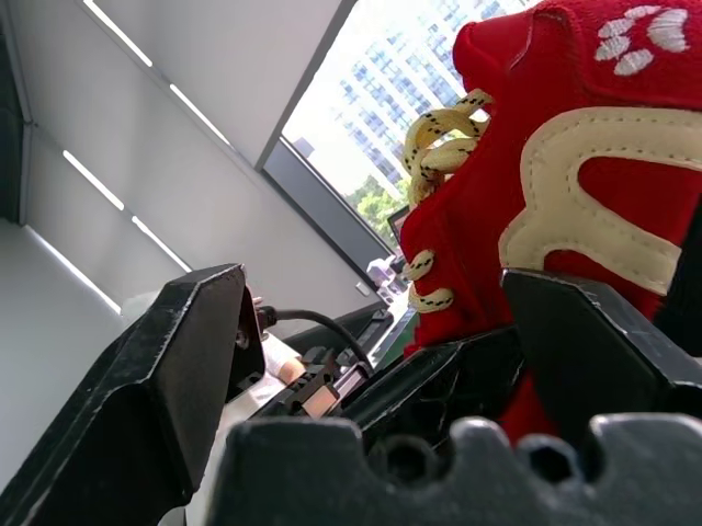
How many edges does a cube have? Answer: A cube has twelve edges.
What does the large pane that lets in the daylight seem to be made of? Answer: Clear glass
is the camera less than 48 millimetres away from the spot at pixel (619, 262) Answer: Nope
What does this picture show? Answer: A tilted view past black gripper parts shows a red shoe with cream trim and speckled laces close to the camera, with a window and a tall building behind it.
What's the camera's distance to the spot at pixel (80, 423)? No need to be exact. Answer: Approximately 54 millimetres.
